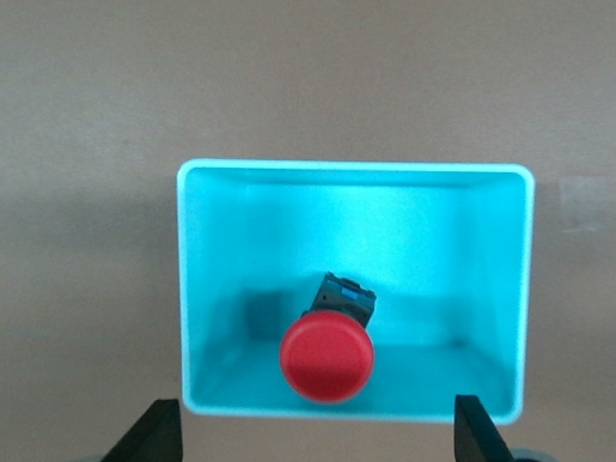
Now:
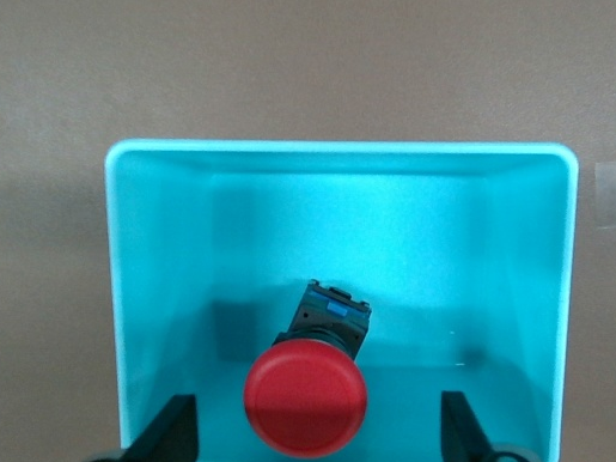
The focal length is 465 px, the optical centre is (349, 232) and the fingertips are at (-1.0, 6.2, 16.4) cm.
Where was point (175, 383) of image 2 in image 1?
[218, 352]
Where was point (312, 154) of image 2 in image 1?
[332, 171]
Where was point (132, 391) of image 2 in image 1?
[191, 356]
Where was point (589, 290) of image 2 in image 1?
[555, 284]
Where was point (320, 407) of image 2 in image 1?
[338, 363]
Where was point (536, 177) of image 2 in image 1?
[504, 191]
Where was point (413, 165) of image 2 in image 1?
[409, 179]
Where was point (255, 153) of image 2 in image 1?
[289, 170]
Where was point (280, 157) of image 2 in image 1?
[307, 172]
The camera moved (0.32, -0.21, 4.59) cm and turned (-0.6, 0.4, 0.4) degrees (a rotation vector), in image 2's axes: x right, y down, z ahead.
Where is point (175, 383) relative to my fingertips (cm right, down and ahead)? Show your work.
In image 1: (218, 352)
Lens distortion: small
Without the rotation = (218, 352) rotated by (0.6, -0.4, -0.4) degrees = (216, 348)
Shift in x = 216 − 175 = 41 px
Pixels from centre = 216 − 349 = -133 px
Depth = (focal length × move right − pixels from centre × move ahead) ÷ shift = (465 × 0.32 − (-133) × 4.59) ÷ 41 = (148.8 − (-610.47)) ÷ 41 = 759.27 ÷ 41 = 18.5 cm
Right of the camera = (x − centre x) × depth ÷ focal length = (175 − 349) × 18.5 ÷ 465 = -6.9 cm
Down from the camera = (y − centre y) × depth ÷ focal length = (383 − 232) × 18.5 ÷ 465 = 6.0 cm
From the fingertips = (right, down, depth) − fingertips = (-6.9, 6.0, 18.5) − (-1.0, 6.2, 16.4) = (-5.9, -0.2, 2.1) cm
Between the fingers? no
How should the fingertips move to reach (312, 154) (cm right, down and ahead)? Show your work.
In image 1: (332, 171)
Lens distortion: small
Without the rotation = (332, 171) rotated by (0.6, -0.4, -0.4) degrees = (328, 166)
Shift in x = 328 − 312 = 16 px
Pixels from centre = 328 − 349 = -21 px
Depth = (focal length × move right − pixels from centre × move ahead) ÷ shift = (465 × 0.32 − (-21) × 4.59) ÷ 16 = (148.8 − (-96.39)) ÷ 16 = 245.19 ÷ 16 = 15.3 cm
Right of the camera = (x − centre x) × depth ÷ focal length = (312 − 349) × 15.3 ÷ 465 = -1.2 cm
Down from the camera = (y − centre y) × depth ÷ focal length = (154 − 232) × 15.3 ÷ 465 = -2.6 cm
From the fingertips = (right, down, depth) − fingertips = (-1.2, -2.6, 15.3) − (-1.0, 6.2, 16.4) = (-0.2, -8.8, -1.1) cm
Between the fingers? no
